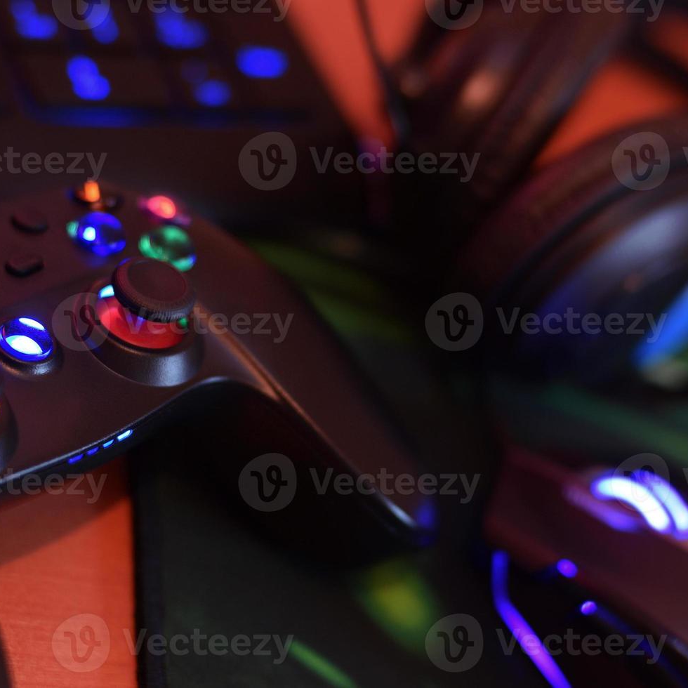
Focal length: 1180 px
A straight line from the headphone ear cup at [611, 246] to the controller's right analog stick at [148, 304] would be 0.135 metres long.
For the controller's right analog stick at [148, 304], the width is 0.022 metres.
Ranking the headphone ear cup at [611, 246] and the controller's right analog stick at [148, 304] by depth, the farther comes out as the headphone ear cup.
